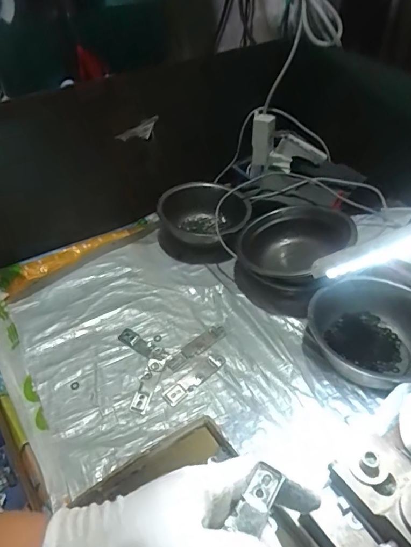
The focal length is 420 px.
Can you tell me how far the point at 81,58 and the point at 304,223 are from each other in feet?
2.348

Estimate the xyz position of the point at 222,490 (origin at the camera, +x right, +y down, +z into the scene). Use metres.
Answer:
(0.010, 0.129, 0.253)

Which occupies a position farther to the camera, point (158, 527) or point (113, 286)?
point (113, 286)

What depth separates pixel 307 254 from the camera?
66.8cm

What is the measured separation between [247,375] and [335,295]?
6.36 inches

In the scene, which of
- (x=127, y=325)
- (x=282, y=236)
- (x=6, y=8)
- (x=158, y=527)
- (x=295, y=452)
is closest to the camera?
(x=158, y=527)

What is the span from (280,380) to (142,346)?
7.04 inches

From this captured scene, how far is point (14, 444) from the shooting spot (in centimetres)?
43.7

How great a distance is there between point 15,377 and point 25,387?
2.0 centimetres

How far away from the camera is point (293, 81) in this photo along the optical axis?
2.273ft

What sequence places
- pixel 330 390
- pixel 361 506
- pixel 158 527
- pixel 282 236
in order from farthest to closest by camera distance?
pixel 282 236 → pixel 330 390 → pixel 361 506 → pixel 158 527

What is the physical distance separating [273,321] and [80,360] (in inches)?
10.11

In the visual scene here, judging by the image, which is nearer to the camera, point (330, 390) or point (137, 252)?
point (330, 390)

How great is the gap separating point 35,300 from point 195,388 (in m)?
0.267

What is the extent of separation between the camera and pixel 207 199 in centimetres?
73.4

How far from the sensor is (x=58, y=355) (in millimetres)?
538

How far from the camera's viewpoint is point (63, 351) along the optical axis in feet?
1.780

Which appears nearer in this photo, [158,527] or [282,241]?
[158,527]

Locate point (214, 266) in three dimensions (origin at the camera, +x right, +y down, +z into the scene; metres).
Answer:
(0.014, -0.010, 0.658)

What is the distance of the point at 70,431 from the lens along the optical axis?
0.468 metres

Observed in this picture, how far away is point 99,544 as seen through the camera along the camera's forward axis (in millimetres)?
220

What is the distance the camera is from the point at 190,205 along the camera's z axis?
28.74 inches

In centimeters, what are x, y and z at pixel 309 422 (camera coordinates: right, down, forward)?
(11.7, 16.8, 47.8)
